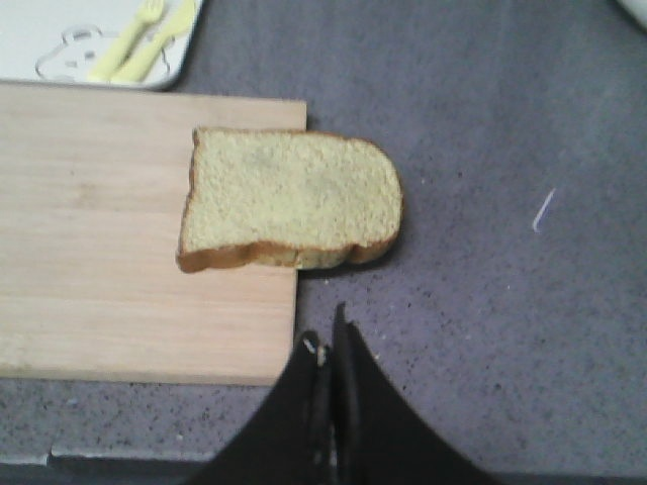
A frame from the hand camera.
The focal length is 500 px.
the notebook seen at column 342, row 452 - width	notebook not visible
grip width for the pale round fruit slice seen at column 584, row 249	not visible
plain bread slice (x, y)	column 287, row 200
